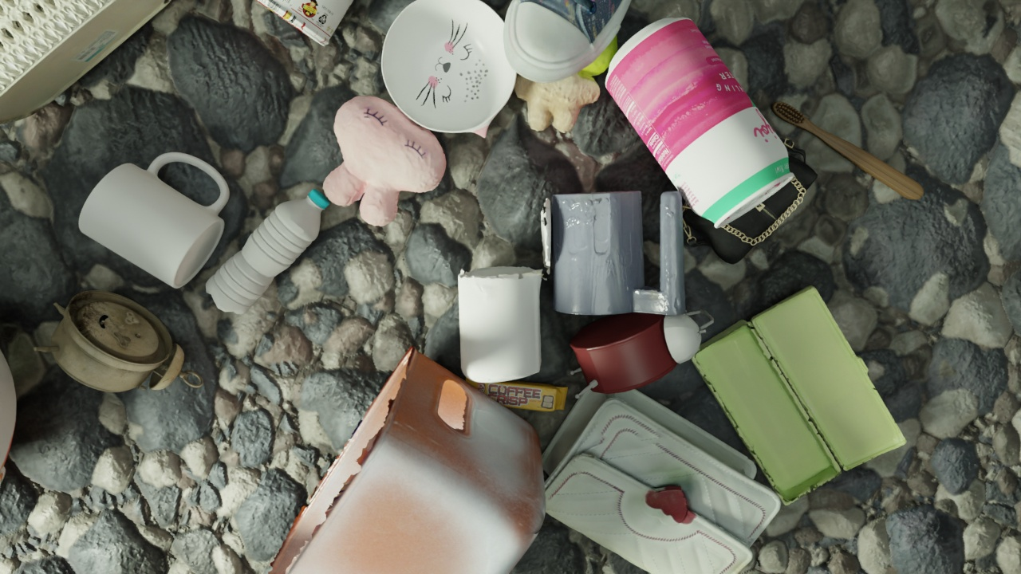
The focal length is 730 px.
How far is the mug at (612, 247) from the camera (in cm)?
64.2
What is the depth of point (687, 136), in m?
0.569
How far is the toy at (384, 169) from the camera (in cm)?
65.2
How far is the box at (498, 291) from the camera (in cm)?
66.5
